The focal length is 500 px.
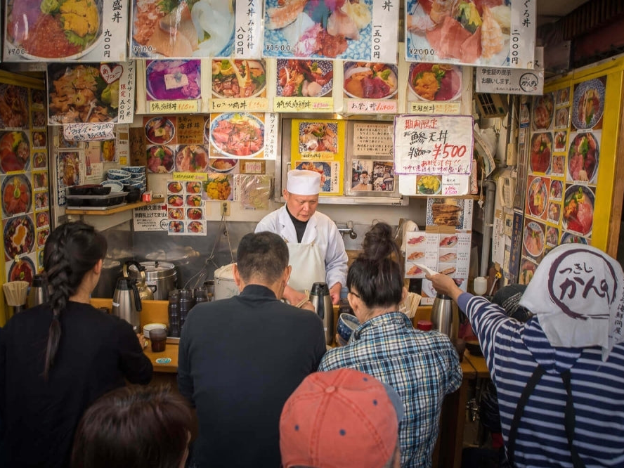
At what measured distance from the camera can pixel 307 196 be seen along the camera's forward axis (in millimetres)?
4301

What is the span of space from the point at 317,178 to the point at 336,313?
4.49 feet

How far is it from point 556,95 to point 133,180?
13.6 feet

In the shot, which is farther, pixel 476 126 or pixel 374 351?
pixel 476 126

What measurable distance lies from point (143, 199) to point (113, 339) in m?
3.57

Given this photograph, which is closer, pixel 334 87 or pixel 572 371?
pixel 572 371

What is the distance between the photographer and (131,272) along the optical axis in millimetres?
5206

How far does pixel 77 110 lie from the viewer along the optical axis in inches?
146

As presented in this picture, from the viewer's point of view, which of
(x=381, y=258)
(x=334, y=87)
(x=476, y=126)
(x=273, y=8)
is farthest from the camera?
(x=476, y=126)

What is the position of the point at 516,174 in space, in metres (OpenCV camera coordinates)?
(1.80, -0.52, 4.44)

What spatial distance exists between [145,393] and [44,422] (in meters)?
1.01

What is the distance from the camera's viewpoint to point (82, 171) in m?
4.58

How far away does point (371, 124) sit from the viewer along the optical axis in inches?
212

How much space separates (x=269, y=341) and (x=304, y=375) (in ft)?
0.68

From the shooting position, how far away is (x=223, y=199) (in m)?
5.79

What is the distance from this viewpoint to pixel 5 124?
3.54 metres

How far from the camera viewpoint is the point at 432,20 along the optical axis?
3.07m

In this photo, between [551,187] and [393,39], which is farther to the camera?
[551,187]

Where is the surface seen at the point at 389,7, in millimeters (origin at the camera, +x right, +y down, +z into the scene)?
(470, -1371, 3044)

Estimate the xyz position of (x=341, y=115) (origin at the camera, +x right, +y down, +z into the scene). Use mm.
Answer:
(306, -1244, 5286)

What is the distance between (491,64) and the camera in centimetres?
310

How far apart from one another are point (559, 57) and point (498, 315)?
8.04 feet

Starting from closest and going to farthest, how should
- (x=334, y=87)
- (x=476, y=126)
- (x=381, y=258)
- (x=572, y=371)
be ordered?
1. (x=572, y=371)
2. (x=381, y=258)
3. (x=334, y=87)
4. (x=476, y=126)
